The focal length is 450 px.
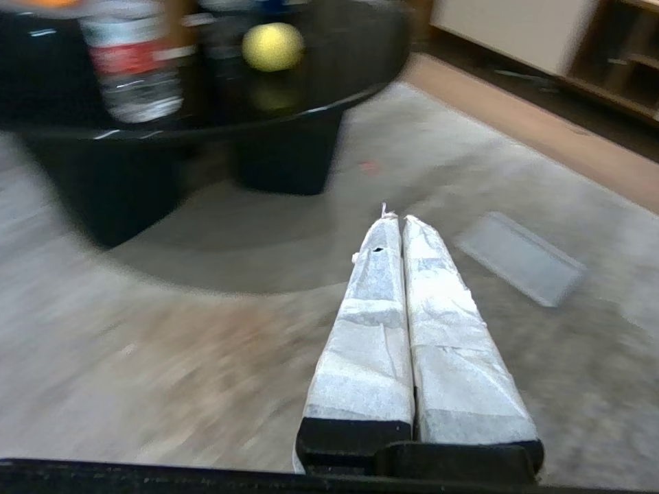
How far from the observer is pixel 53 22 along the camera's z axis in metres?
0.78

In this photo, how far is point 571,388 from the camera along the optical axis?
81.8 centimetres

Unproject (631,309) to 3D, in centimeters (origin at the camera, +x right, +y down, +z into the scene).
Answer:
(69.2, 14.2, 96.7)

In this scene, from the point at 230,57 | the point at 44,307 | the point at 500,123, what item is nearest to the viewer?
the point at 230,57

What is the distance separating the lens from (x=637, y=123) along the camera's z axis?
1.61 metres

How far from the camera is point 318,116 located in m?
0.63

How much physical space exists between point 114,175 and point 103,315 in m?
0.27

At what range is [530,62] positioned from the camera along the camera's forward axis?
1704 millimetres

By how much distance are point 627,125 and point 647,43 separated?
314 millimetres

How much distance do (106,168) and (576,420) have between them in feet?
3.26

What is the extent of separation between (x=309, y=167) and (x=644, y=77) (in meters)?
1.23

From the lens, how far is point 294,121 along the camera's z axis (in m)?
0.61

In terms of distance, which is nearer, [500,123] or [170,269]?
[170,269]

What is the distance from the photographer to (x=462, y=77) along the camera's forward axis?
1776 mm

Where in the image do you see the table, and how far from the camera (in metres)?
[329,64], 0.739 metres

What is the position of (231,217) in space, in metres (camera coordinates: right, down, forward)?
(-0.236, -0.071, 1.099)

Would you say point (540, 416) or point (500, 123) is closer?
point (540, 416)

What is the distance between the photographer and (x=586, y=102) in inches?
66.90
